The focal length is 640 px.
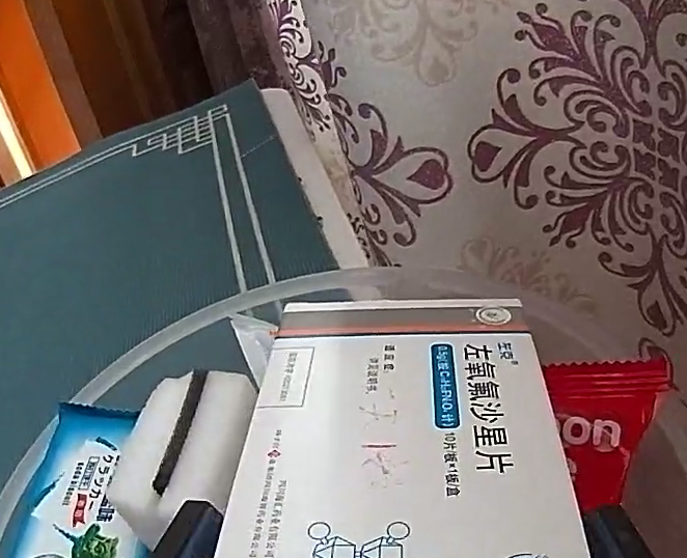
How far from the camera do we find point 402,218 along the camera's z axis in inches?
8.61

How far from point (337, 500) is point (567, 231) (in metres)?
0.163

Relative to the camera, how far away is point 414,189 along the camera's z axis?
210 millimetres

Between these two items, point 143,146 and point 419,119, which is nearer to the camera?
point 419,119

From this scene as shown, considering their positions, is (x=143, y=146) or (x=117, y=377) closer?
(x=117, y=377)

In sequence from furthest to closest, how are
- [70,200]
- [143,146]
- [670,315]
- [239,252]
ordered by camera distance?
[143,146] → [70,200] → [239,252] → [670,315]

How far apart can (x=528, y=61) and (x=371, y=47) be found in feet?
0.174

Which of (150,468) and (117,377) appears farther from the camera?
(117,377)

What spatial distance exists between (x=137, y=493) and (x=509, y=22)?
0.174m

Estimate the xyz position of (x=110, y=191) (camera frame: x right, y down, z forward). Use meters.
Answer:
(-0.172, -0.067, 0.448)

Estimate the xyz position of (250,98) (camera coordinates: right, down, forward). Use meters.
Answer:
(-0.078, -0.151, 0.516)

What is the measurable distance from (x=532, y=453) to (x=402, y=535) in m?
0.030

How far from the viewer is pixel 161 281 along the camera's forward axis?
0.332 meters

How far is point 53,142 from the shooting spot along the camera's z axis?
7.674 feet

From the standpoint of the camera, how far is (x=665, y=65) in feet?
0.539

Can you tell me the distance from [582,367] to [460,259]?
75 millimetres

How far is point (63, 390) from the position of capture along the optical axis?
0.282 meters

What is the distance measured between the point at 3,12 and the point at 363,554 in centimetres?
258.0

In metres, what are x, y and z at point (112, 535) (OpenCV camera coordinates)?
(-0.064, 0.067, 0.155)

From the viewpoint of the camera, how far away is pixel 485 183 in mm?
213

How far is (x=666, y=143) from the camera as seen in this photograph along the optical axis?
180 mm

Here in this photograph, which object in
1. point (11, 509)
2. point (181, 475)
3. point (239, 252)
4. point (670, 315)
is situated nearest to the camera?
point (181, 475)

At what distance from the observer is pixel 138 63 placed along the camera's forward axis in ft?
2.766
